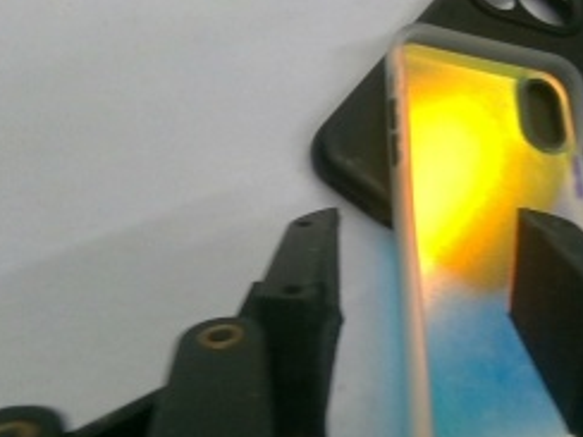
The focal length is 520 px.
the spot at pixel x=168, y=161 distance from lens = 16 centimetres
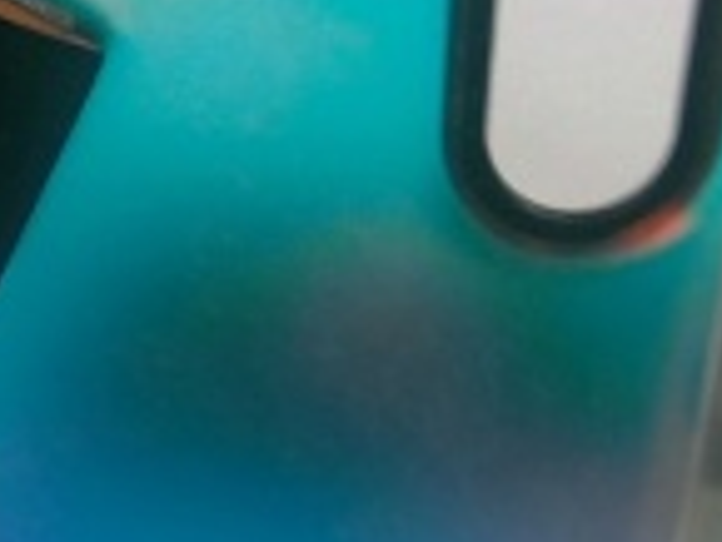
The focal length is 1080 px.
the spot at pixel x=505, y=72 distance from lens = 32 centimetres
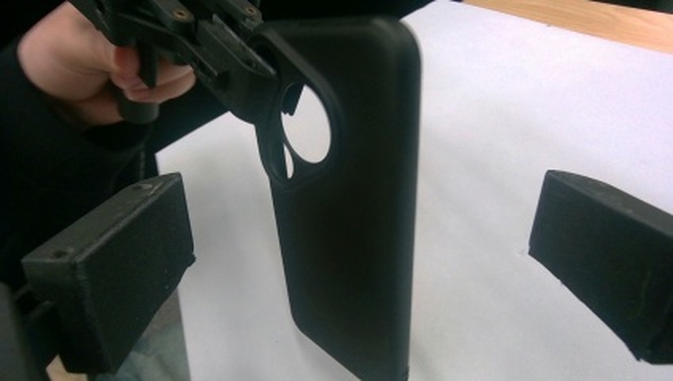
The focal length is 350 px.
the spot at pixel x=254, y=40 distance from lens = 14 centimetres
